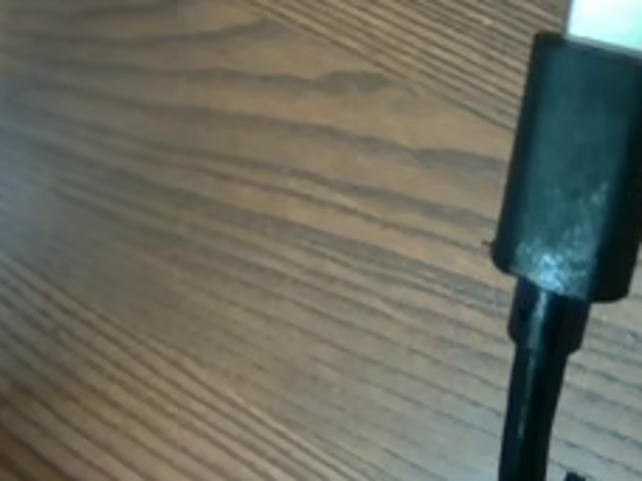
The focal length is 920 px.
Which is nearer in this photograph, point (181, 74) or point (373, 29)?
point (373, 29)

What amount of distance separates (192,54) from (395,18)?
0.08 metres

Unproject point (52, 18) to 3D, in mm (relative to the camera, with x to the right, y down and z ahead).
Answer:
(-94, -81, 359)

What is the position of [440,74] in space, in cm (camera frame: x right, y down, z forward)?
(3.8, -5.2, 28.2)

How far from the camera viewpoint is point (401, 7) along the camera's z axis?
0.29 m

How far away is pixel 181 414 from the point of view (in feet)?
1.11

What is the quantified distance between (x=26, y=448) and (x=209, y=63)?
6.40 inches

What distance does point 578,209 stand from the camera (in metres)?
0.08

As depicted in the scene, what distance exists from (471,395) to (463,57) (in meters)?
0.10

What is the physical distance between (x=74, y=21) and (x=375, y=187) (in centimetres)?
13.5

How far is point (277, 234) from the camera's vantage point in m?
0.31

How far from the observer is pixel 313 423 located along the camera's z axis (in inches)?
12.21

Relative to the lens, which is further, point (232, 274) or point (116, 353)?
point (116, 353)

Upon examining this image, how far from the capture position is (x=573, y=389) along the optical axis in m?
0.26

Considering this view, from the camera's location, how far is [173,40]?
1.090ft

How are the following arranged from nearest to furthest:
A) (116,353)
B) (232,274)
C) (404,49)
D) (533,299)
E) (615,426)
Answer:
(533,299) < (615,426) < (404,49) < (232,274) < (116,353)

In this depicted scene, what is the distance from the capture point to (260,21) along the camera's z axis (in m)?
0.31

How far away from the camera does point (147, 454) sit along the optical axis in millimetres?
346

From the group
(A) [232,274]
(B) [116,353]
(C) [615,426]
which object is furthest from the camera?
(B) [116,353]

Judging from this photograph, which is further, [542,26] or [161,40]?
[161,40]

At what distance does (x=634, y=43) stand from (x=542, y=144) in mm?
12

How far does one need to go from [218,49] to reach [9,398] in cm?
15.7

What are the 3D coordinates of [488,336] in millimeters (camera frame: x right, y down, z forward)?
(52, 29, 277)
